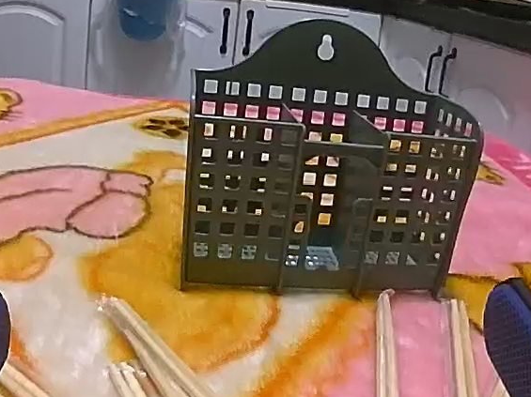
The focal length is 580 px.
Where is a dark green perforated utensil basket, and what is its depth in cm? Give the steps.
Position in the image: (329, 112)
Edge pixels: (328, 290), (339, 23)
Size in pixels = √((339 − 328)² + (290 − 23)²) = 267 px
True size ≈ 17.3 cm
Depth = focal length × true size ÷ size in pixels = 580 × 17.3 ÷ 267 = 37.6 cm
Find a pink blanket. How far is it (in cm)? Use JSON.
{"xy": [47, 192], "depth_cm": 44.4}
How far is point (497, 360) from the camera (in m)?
0.100
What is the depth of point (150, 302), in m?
0.314
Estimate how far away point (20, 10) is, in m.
1.514
